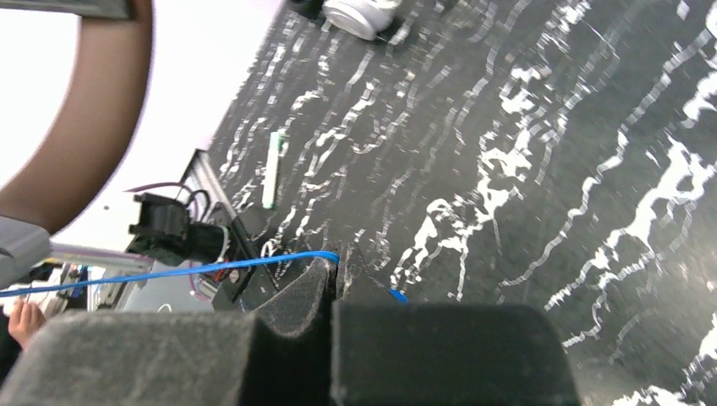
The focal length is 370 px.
> What's the camera depth reading for the surface at (443, 291)? [centimetres]
31.0 cm
> Which is the more faraway one, the surface at (72, 111) or the surface at (531, 200)?
the surface at (531, 200)
> Say whether the surface at (116, 190) is located less than 30 cm from the camera that shot this. Yes or no?
no
> need distance the surface at (133, 114) to the surface at (443, 291)
[centimetres]
25.3 cm
> Find which of the surface at (91, 149) and the surface at (51, 69) lies farther from the camera.
the surface at (51, 69)
